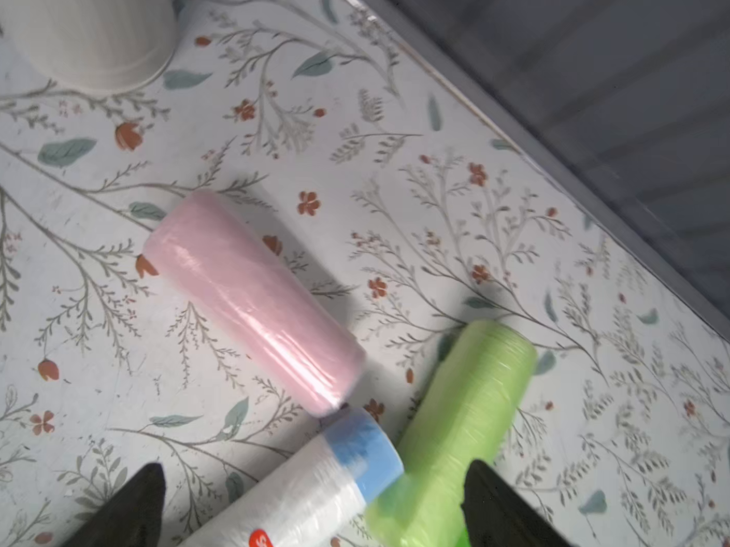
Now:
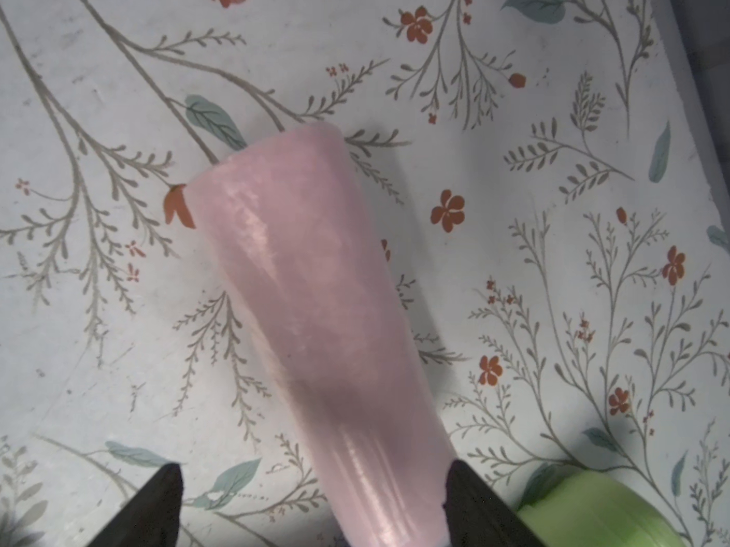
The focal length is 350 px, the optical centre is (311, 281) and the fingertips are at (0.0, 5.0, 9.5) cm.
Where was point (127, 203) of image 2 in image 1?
[115, 276]
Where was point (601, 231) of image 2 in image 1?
[415, 174]
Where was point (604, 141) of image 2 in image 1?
[391, 121]
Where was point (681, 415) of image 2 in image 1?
[532, 266]
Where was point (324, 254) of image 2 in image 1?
[220, 250]
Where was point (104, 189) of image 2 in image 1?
[100, 273]
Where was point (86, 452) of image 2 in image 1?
[140, 429]
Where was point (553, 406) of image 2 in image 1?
[432, 294]
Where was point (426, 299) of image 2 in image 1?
[316, 260]
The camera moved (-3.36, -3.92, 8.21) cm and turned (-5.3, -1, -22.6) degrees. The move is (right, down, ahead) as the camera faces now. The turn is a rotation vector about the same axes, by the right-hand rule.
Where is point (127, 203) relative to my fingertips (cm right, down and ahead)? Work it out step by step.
Match in image 1: (115, 276)
Lens distortion: small, but non-square pixels can throw off triangulation
Depth by eye ≈ 11.9 cm
Right of the camera ≈ -6.3 cm
Down from the camera ≈ -2.5 cm
From the fingertips = (right, down, depth) - fingertips = (-6.3, -2.5, 11.9) - (0.0, 5.0, 9.5) = (-6.3, -7.5, 2.4) cm
Would closing now pinch that exact spot? no
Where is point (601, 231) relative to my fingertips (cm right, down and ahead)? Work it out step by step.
Match in image 1: (415, 174)
Lens distortion: small
Corrected for the turn = (415, 174) rotated by (5.3, 1, 22.6) degrees = (465, 189)
Disparity in x = 465 - 601 = -136 px
Pixels from centre = 465 - 311 = 154 px
Depth = (focal length × move right - pixels from centre × move ahead) / disparity = (350 × (-3.36) - 154 × 8.21) / (-136) = (-1176 - 1264.34) / (-136) = -2440.34 / (-136) = 17.9 cm
Right of the camera ≈ 14.9 cm
Down from the camera ≈ -2.4 cm
From the fingertips = (right, down, depth) - fingertips = (14.9, -2.4, 17.9) - (0.0, 5.0, 9.5) = (14.9, -7.4, 8.4) cm
Would closing now pinch that exact spot? no
